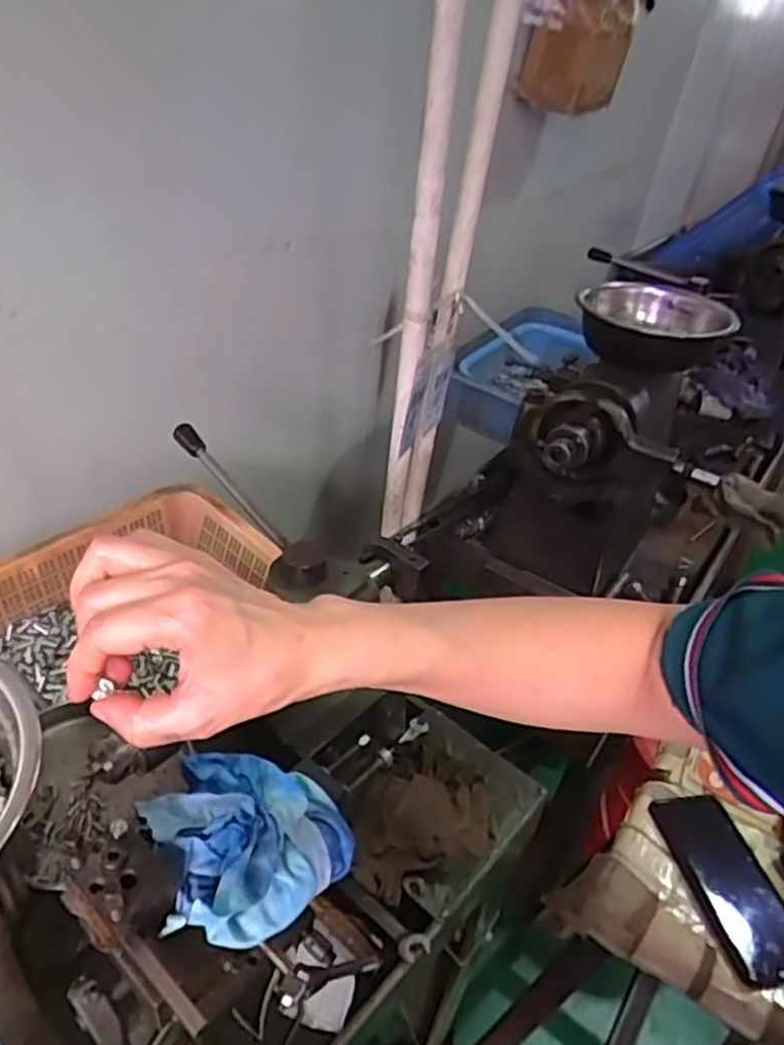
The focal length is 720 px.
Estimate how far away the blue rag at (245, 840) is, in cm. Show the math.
Opposite edges: (151, 838), (354, 838)
Real span ≈ 11.9 cm
Apparent span = 354 - 151 = 203 px
Distance from the camera = focal length × real span / apparent span = 720 × 11.9 / 203 = 42.2 cm
